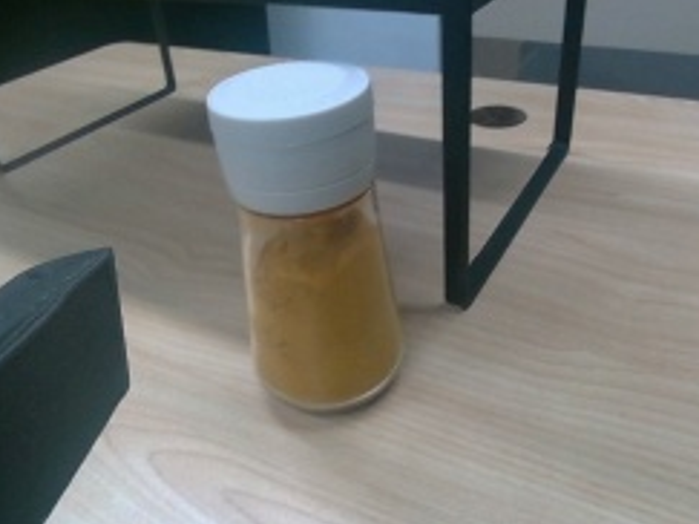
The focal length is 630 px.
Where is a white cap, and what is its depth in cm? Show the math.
Location: (289, 110)
Edge pixels: (216, 149), (372, 127)
Size in pixels = sqrt((372 - 216)^2 + (149 - 127)^2) = 158 px
Real size: about 5.9 cm
Distance = focal length * real size / size in pixels = 630 * 5.9 / 158 = 23.5 cm
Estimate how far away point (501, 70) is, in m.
1.810
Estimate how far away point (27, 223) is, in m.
0.469
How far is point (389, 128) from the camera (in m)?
0.576
